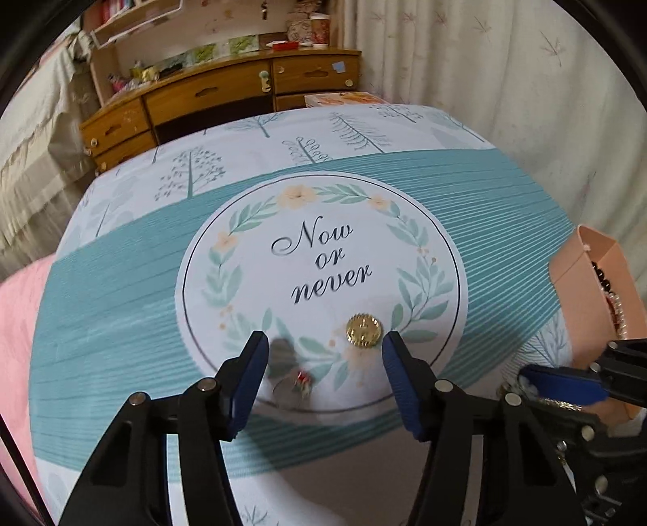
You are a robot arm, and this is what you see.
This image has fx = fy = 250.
What's the distance between the wooden desk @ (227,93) and the round gold brooch @ (364,331)?
(a) 153.7 cm
(b) 96.0 cm
b
The round gold brooch width?
(a) 4.2 cm
(b) 1.0 cm
(c) 2.1 cm
c
Which is further off, the wooden desk or the red stone?
(a) the wooden desk
(b) the red stone
a
